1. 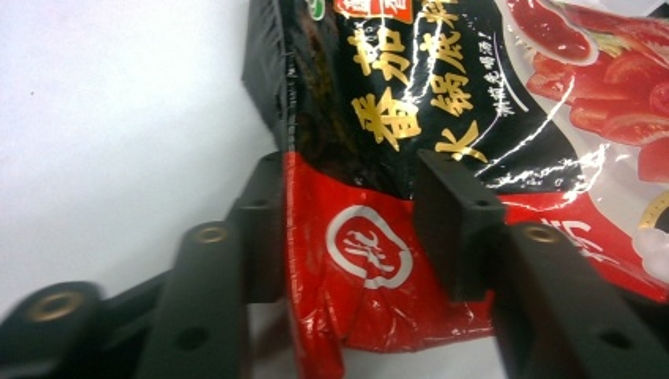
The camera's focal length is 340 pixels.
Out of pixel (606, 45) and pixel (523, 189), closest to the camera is pixel (523, 189).
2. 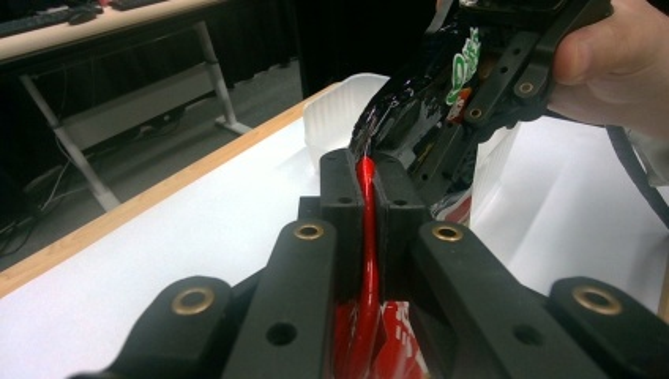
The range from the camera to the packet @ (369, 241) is 8.8 centimetres.
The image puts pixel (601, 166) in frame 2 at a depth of 42.7 centimetres.
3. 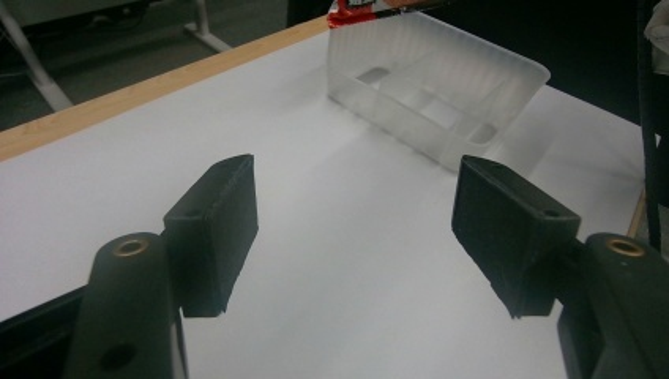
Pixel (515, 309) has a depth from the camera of 8.1 centimetres.
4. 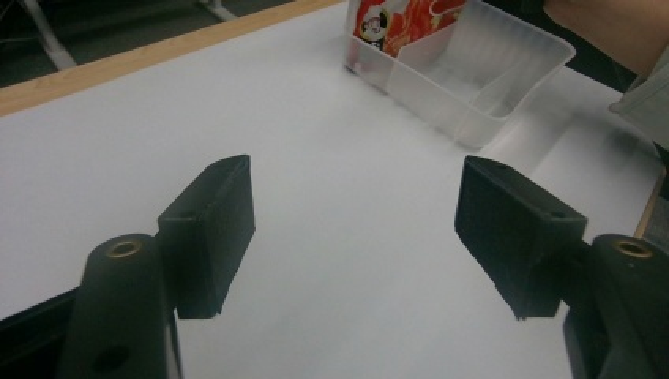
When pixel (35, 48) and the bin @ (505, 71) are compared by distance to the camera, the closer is the bin @ (505, 71).
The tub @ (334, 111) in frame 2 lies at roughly 47.3 centimetres from the camera.
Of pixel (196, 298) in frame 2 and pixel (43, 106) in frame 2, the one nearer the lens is pixel (196, 298) in frame 2.
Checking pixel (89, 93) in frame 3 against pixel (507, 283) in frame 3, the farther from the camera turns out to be pixel (89, 93) in frame 3.
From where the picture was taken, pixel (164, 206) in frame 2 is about 45.2 centimetres away.
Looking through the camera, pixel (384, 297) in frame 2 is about 8.6 centimetres away.
